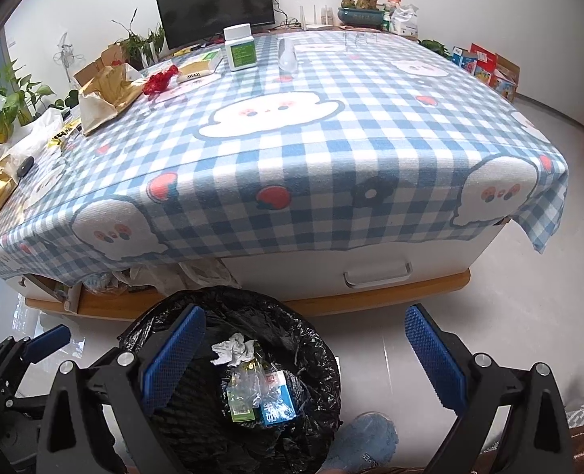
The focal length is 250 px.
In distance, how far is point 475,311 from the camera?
490mm

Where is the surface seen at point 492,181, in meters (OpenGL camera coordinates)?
(0.159, 0.045, -0.147)

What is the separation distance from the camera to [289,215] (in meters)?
0.175

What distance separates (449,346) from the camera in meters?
0.069

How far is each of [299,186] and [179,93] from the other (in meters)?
0.249

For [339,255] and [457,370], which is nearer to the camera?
[457,370]

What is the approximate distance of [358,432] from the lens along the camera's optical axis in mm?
350

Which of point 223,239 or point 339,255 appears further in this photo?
point 339,255

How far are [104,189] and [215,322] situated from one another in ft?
0.856

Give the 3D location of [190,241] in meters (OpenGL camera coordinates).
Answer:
(-0.084, -0.004, -0.194)

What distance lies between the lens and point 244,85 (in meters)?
0.243

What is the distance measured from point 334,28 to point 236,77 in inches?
54.73

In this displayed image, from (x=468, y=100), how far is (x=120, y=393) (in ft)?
1.191

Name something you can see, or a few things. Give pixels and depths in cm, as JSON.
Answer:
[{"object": "cloth", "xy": [301, 169], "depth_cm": 14.8}, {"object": "bags", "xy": [156, 276], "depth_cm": 35.9}]

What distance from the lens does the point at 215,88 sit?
253 millimetres

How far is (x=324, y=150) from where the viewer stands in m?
0.151

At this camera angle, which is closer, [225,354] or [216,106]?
[216,106]

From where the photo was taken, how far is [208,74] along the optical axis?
11.81 inches
